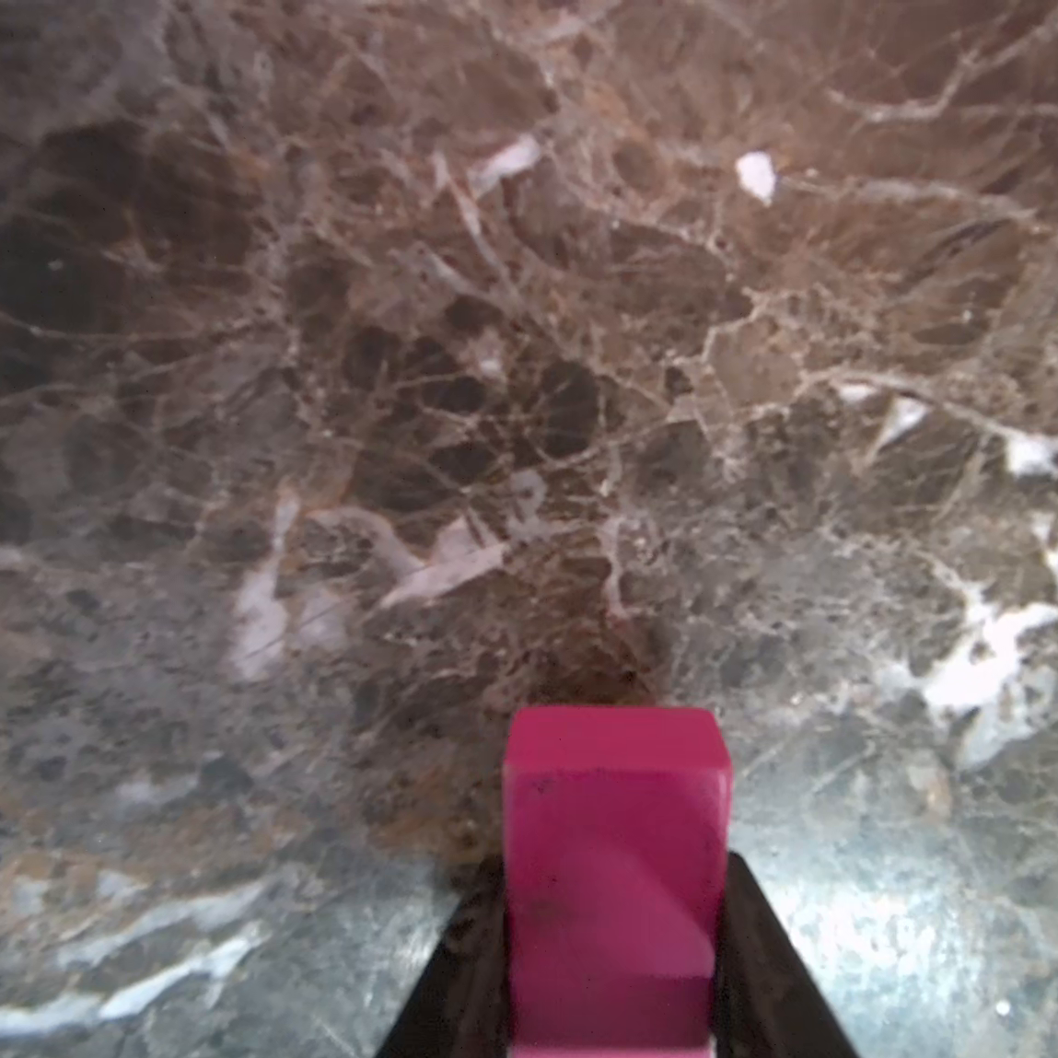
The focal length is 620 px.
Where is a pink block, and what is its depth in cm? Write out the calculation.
Pixel: (617, 776)
Opposite edges: (508, 906), (719, 906)
Size in pixels = 719 − 508 = 211 px
Actual size ≈ 2.7 cm
Depth = focal length × actual size / size in pixels = 620 × 2.7 / 211 = 7.9 cm
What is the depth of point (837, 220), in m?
0.10
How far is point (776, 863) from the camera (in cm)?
10.5
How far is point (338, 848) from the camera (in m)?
0.10
